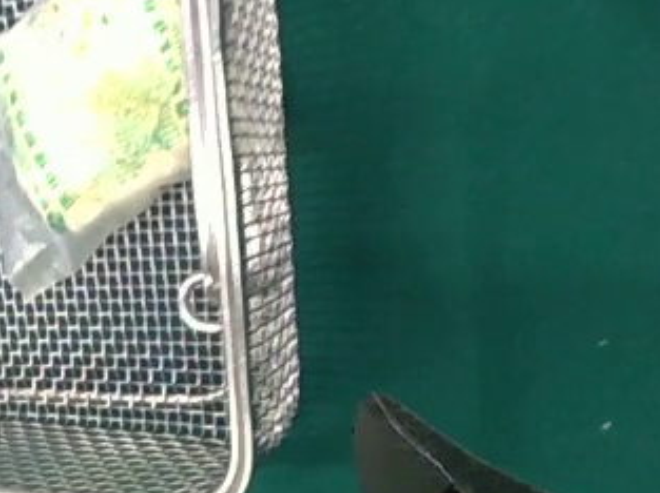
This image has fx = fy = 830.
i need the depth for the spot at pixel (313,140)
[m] 0.278m
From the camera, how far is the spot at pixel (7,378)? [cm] 32.2cm
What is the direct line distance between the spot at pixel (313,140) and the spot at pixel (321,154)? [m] 0.006m
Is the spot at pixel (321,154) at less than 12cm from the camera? no
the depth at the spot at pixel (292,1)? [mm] 275mm
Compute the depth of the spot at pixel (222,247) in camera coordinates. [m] 0.220m
